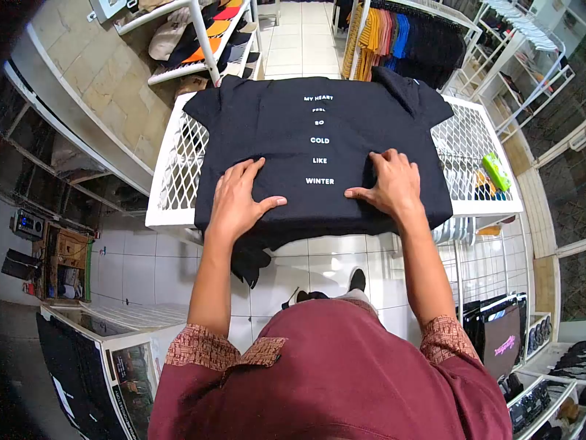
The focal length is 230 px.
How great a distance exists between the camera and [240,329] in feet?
4.307

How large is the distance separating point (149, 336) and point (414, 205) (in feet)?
2.729

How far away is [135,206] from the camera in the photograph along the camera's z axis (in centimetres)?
101.6

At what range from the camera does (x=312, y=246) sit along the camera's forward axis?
1469 mm

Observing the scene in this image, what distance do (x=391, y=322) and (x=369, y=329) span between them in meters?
1.385

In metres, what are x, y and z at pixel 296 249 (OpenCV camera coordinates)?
(0.023, 0.191, 1.447)

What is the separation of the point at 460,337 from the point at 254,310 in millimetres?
1309

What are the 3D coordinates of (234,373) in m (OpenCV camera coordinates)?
(-0.080, 0.196, 0.235)

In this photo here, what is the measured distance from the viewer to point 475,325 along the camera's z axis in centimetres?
60.3

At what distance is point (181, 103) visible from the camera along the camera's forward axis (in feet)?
1.713

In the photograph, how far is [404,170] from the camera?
34.9cm

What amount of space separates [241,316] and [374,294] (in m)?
0.916

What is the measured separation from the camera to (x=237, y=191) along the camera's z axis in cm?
36.2

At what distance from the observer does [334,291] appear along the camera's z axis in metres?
1.380

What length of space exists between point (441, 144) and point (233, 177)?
1.620 feet

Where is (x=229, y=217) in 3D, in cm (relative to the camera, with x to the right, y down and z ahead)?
(-10.0, -0.4, 34.7)

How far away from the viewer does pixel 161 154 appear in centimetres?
48.1
